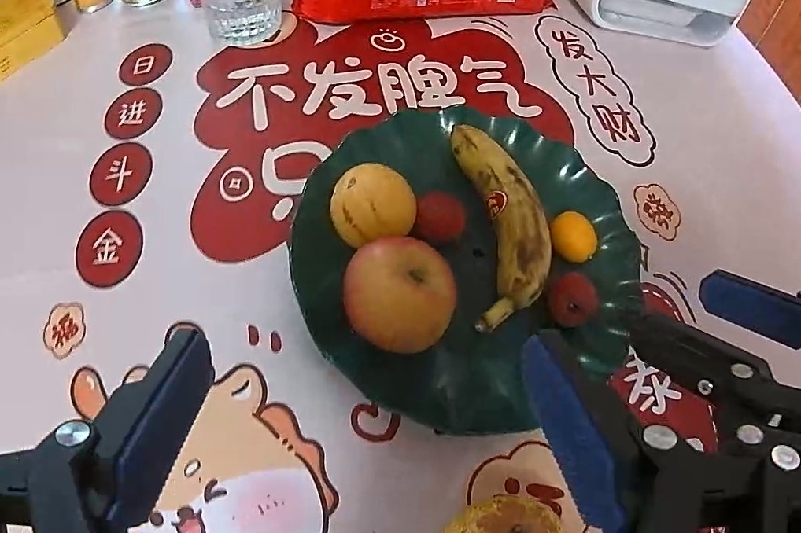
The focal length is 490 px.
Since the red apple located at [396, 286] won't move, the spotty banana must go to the left in the image to meet it.
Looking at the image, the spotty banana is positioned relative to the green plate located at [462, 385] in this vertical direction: up.
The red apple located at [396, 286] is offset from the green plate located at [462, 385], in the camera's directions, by 4.1 cm to the left, 6.3 cm up and 2.0 cm back.
